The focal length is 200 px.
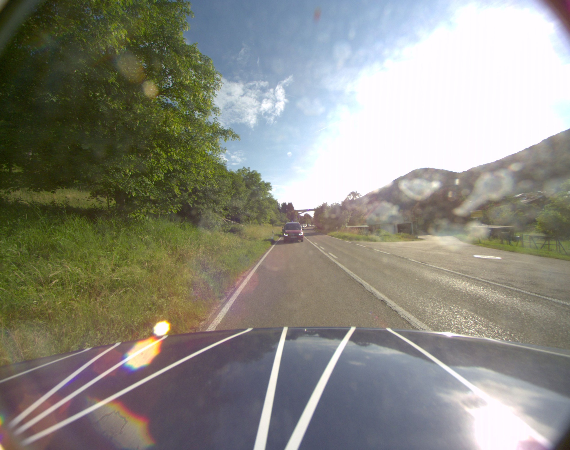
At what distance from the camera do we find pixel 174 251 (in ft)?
26.5

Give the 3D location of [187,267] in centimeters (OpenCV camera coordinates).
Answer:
(-328, 133, 667)

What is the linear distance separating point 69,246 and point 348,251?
1106 centimetres

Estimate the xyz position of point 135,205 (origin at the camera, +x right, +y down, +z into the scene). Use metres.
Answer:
(-7.06, -1.03, 9.37)

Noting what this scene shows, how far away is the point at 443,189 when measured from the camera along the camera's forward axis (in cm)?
4512

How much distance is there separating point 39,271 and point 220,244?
717cm

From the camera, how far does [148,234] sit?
8.20 metres

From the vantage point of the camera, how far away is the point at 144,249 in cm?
749

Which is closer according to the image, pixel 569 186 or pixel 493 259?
pixel 493 259

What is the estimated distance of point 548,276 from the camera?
602 cm

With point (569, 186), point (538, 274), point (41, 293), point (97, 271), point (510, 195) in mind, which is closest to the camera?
point (41, 293)

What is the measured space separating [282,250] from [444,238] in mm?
24982

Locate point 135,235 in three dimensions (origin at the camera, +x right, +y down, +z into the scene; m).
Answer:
(-5.83, 0.31, 7.76)

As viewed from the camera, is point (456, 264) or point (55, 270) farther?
point (456, 264)

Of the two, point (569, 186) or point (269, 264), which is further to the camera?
point (569, 186)

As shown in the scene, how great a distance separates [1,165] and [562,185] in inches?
1979

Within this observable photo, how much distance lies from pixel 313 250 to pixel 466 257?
24.7 feet

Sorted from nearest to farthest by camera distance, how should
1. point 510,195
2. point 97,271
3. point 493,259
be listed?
point 97,271, point 493,259, point 510,195

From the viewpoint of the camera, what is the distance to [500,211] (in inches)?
1908

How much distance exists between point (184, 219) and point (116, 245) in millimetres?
6607

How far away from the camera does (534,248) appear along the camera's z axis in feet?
46.0

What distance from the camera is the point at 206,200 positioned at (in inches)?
546

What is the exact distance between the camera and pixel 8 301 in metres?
3.36
